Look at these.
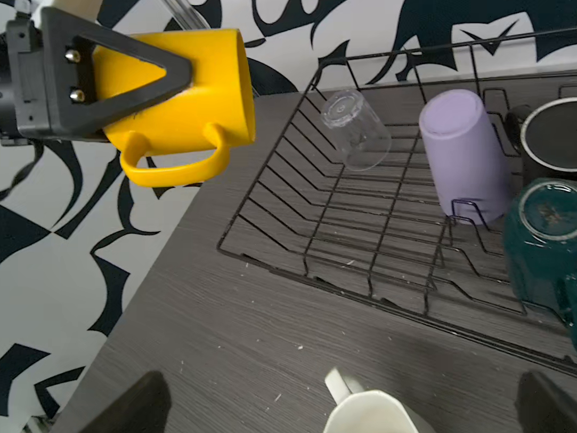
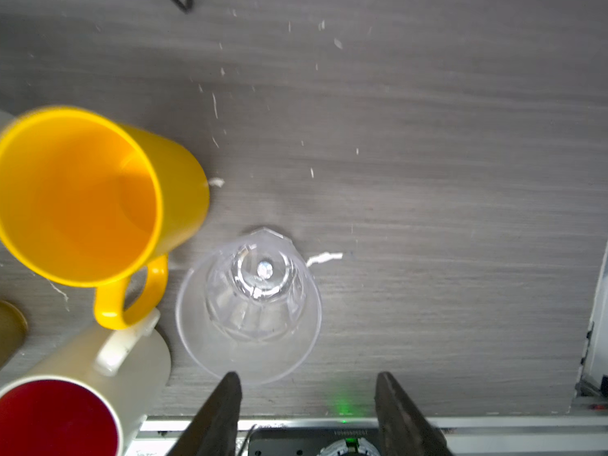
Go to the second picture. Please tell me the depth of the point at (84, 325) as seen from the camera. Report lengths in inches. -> Approximately 9.7 inches.
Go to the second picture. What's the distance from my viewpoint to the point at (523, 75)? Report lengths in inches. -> It's 8.9 inches away.
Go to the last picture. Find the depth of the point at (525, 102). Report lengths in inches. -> The point at (525, 102) sits about 9.0 inches away.
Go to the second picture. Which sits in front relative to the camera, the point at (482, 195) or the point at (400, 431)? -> The point at (400, 431) is closest.
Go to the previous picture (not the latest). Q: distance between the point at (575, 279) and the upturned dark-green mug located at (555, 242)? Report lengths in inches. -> Roughly 1.2 inches in a straight line.
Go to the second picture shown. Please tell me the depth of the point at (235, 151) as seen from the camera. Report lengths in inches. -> 9.0 inches from the camera.
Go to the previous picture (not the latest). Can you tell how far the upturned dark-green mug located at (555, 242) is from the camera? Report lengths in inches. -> Around 8.9 inches.
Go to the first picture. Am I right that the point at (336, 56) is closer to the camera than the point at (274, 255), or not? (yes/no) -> no
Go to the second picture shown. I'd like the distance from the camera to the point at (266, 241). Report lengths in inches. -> Roughly 9.5 inches from the viewpoint.
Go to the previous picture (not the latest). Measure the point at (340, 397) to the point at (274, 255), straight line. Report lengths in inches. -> 11.2 inches or so.
